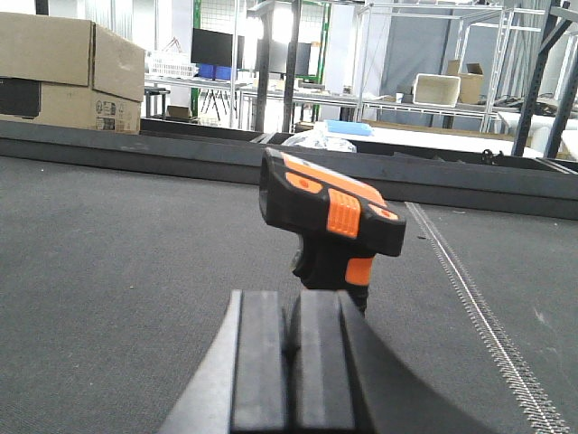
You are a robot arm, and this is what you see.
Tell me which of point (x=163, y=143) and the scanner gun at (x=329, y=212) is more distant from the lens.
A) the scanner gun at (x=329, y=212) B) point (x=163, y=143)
B

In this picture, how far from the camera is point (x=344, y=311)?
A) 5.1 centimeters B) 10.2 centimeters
B

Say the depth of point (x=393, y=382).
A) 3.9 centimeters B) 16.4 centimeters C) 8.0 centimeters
C

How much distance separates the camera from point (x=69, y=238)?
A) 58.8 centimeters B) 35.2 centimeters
A

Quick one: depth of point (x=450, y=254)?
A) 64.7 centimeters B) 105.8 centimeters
A

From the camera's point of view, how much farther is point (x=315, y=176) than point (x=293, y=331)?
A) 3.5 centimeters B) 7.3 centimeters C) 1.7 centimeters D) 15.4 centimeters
D

